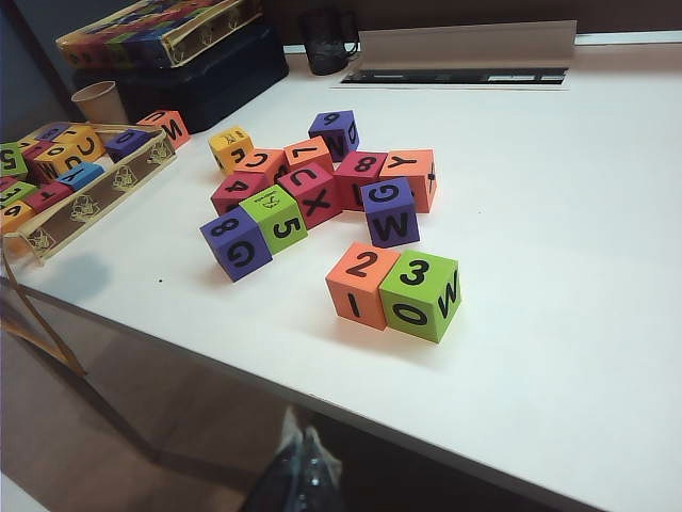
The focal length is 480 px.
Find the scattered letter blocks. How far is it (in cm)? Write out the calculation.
Position in the image: (310, 187)
Opposite edges: (299, 167), (328, 218)
Span in pixels = √((328 − 299)² + (218 − 167)²) = 59 px
Physical span ≈ 6.9 cm
Distance = focal length × physical span ÷ span in pixels = 480 × 6.9 ÷ 59 = 56.1 cm
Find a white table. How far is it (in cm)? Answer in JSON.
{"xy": [575, 245], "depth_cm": 45.6}
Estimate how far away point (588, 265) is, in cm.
43.6
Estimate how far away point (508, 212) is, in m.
0.512
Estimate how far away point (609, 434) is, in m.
0.324
